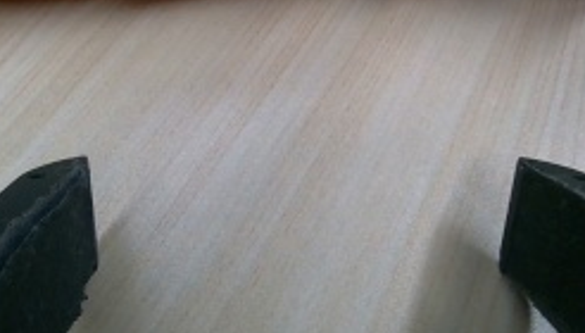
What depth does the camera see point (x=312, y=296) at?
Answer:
About 10.1 cm.
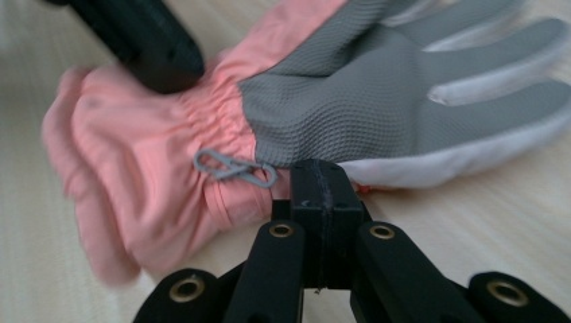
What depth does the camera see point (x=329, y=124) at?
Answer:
About 9.0 cm.
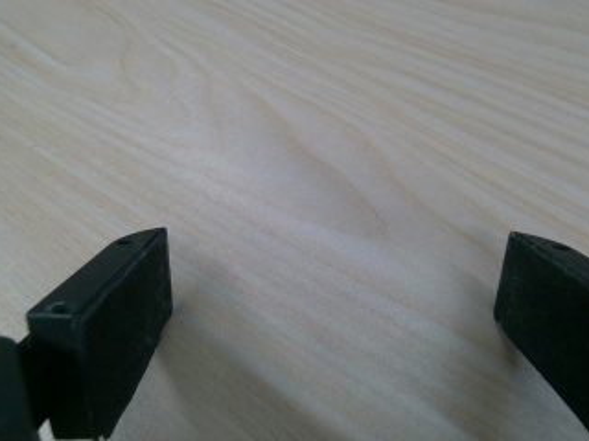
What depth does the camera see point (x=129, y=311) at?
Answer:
About 7.0 cm.
